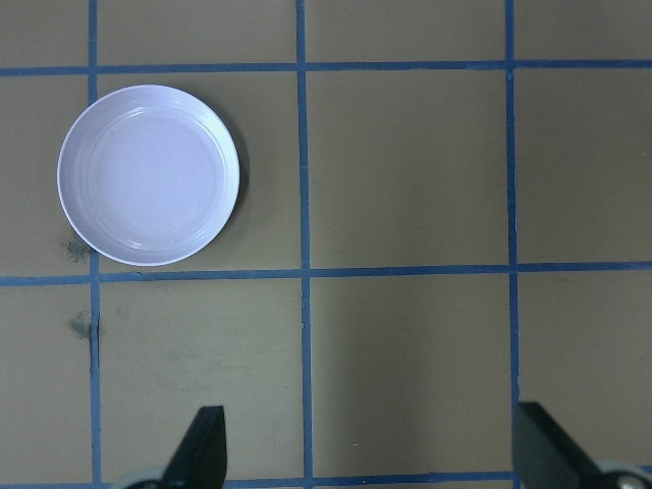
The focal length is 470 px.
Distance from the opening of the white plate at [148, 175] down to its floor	0.022 m
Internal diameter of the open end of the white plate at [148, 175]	0.187 m
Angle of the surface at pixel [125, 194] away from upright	88 degrees
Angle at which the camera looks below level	89 degrees
